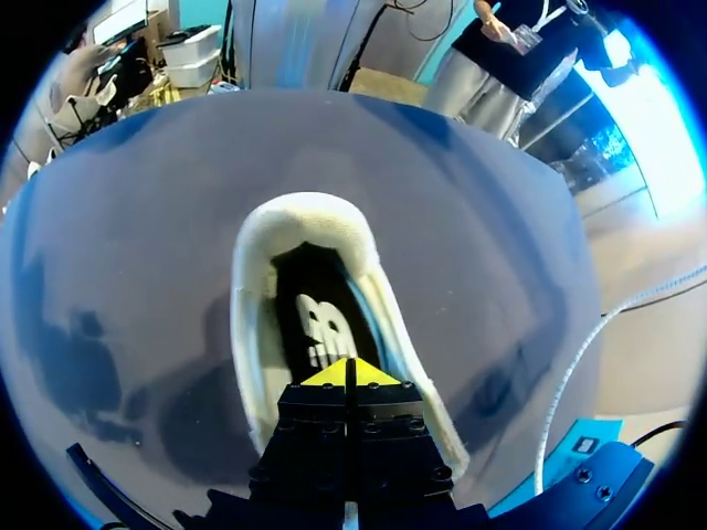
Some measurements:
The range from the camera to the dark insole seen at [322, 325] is 0.122 metres.
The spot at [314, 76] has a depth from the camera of 0.447 metres.
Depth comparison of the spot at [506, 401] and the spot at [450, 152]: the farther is the spot at [450, 152].
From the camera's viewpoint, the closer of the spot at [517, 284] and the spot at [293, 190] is the spot at [293, 190].
